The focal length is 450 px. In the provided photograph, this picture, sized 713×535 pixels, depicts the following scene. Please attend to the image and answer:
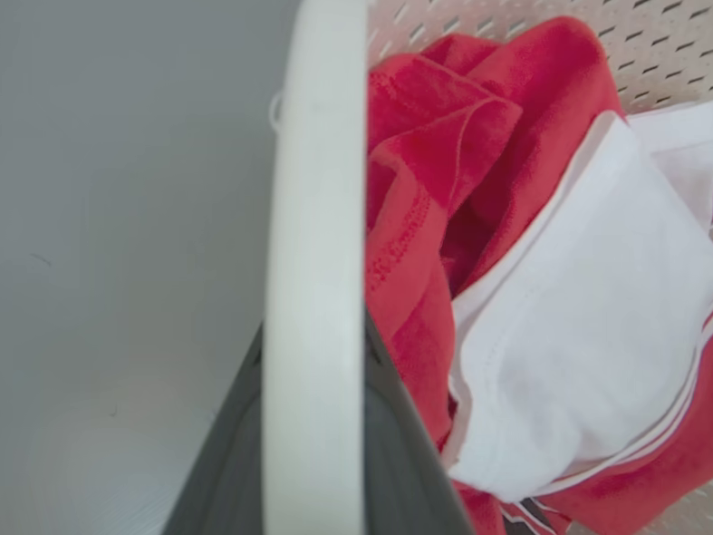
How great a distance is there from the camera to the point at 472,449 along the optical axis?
14.2 centimetres

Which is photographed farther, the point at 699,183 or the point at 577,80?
the point at 699,183

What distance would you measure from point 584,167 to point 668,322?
77 mm

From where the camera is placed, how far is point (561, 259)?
15.3 cm

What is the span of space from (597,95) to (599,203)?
0.114 feet

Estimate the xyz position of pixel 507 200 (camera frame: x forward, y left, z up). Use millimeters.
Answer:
(147, -48, 21)

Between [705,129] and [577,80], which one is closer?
[577,80]

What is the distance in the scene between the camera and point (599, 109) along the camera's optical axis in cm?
15.3

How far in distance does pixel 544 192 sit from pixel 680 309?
0.086 meters

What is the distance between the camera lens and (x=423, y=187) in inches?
5.12

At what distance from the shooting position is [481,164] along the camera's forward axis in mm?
142

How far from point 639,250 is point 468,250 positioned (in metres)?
0.065

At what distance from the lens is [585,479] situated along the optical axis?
17.8 centimetres

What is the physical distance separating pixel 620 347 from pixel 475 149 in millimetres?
95

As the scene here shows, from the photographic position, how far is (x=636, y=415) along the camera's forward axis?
0.579 ft

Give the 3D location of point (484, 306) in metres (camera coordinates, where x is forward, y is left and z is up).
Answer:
(0.144, -0.040, -0.012)

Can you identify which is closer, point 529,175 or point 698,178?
point 529,175

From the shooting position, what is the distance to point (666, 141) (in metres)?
0.198

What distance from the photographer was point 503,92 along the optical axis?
0.479 feet

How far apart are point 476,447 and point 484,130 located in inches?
3.89

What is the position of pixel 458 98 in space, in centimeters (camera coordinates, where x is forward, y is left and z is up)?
(14.1, -3.1, 5.3)
